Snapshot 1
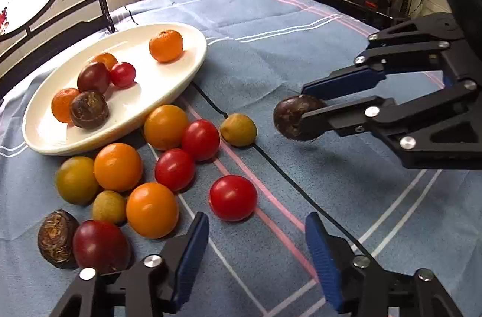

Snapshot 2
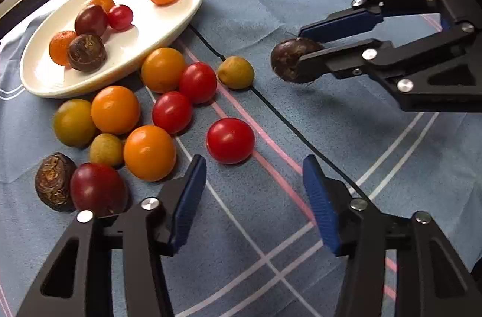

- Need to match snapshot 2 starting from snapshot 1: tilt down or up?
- down
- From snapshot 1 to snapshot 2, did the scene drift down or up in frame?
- up
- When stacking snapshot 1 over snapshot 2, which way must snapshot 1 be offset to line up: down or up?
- up
